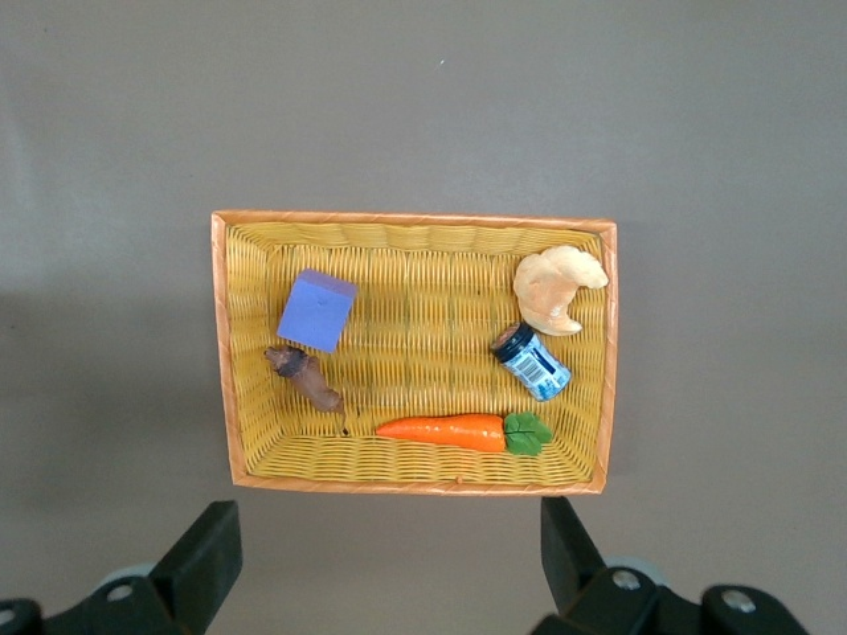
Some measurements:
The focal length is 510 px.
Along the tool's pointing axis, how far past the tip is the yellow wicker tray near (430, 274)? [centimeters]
41

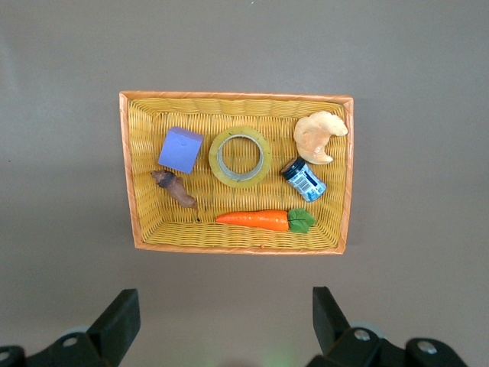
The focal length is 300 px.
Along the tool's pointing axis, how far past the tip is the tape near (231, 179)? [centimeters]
38

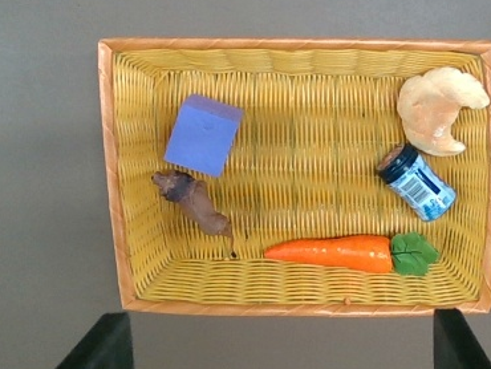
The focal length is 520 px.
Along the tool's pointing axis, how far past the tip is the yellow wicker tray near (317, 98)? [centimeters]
41

